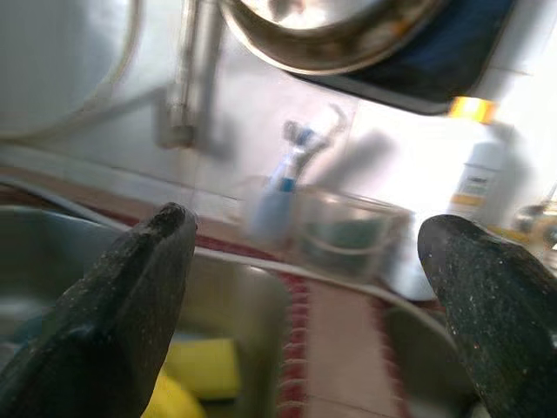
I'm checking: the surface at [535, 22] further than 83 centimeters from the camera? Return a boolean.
false
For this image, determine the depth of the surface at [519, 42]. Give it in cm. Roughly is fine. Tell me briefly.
Seen from the camera, the surface at [519, 42] lies at a depth of 40 centimeters.
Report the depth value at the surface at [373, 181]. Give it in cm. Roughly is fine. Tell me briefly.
The z-distance from the camera to the surface at [373, 181] is 46 centimeters.
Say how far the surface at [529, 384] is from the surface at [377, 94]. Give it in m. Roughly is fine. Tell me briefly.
The estimated distance from the surface at [377, 94] to the surface at [529, 384] is 0.40 meters.
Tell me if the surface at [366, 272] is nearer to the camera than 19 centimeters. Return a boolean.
false
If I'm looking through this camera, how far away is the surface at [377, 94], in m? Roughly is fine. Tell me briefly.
The surface at [377, 94] has a depth from the camera of 0.41 meters.
